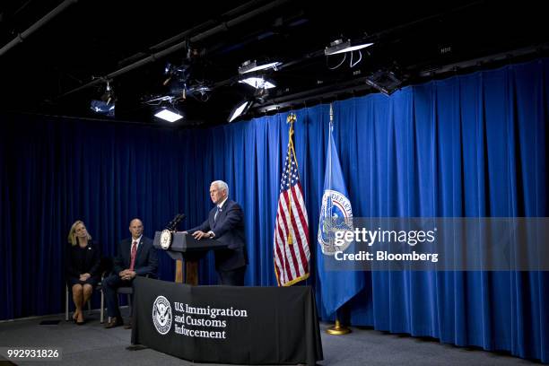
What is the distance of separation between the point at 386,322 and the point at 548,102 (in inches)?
107

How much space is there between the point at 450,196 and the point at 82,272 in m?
4.61

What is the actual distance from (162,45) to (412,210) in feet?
9.87

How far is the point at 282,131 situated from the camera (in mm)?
6883

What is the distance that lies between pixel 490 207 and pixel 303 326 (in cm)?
209

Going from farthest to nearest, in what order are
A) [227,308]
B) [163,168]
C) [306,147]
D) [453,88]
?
[163,168]
[306,147]
[453,88]
[227,308]

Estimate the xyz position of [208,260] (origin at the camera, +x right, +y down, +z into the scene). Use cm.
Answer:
(-100, 117, 802)

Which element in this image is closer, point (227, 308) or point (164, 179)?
point (227, 308)

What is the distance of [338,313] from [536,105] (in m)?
2.96

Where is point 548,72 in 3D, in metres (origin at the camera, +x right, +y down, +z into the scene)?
(2.33, -0.94, 4.50)

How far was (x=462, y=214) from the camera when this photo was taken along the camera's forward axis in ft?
16.5

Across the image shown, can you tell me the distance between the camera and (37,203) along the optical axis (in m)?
7.17

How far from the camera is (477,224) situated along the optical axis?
16.2 ft

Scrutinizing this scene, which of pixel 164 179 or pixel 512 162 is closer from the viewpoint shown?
pixel 512 162

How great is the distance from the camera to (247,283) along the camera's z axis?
728 cm

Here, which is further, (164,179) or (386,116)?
(164,179)

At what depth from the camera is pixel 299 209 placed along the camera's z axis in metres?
6.20

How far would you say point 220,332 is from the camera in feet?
14.2

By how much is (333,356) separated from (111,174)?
15.0 ft

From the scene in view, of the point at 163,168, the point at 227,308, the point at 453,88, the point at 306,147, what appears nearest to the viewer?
the point at 227,308

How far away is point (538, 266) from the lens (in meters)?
4.49

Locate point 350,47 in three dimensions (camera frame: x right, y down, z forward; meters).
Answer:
(0.65, -1.16, 4.54)

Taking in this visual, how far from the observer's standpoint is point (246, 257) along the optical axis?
18.0 feet
